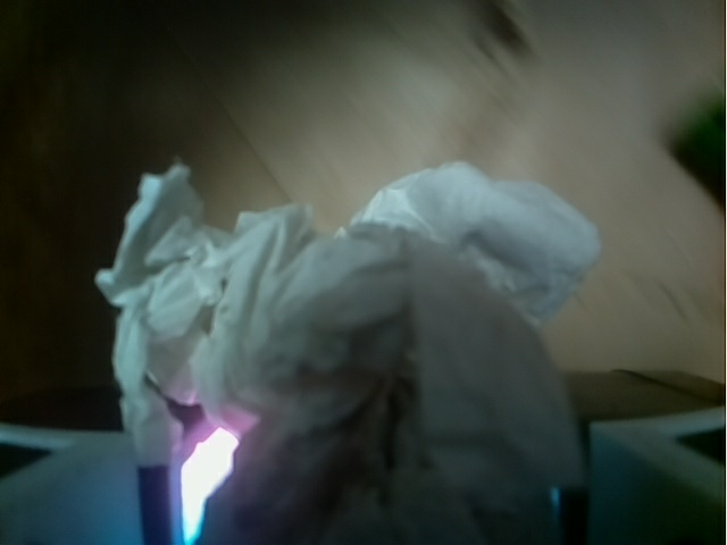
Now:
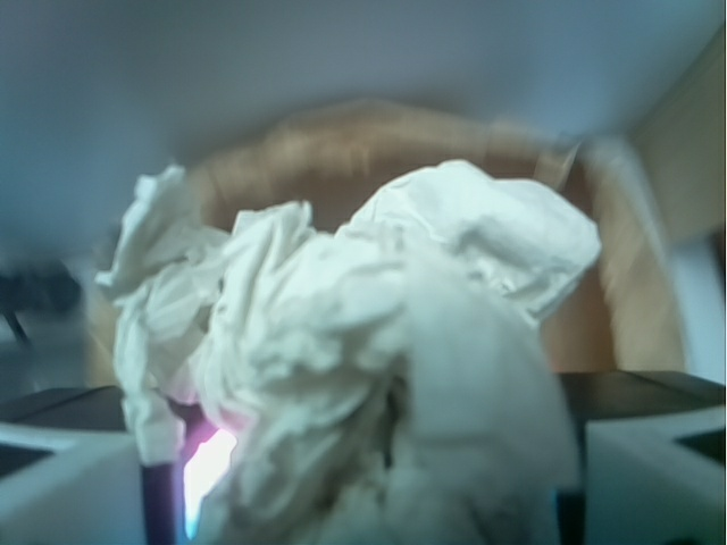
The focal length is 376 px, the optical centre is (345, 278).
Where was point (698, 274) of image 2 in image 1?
out of view
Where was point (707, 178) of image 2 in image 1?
out of view
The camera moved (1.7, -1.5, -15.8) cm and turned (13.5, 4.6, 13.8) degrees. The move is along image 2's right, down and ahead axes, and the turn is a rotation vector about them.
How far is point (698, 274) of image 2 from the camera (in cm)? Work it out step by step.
In image 1: out of view, so can't triangulate
Estimated depth ≈ 21.7 cm
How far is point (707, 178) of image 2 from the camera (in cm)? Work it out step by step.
In image 1: out of view, so can't triangulate
Estimated depth ≈ 18.4 cm
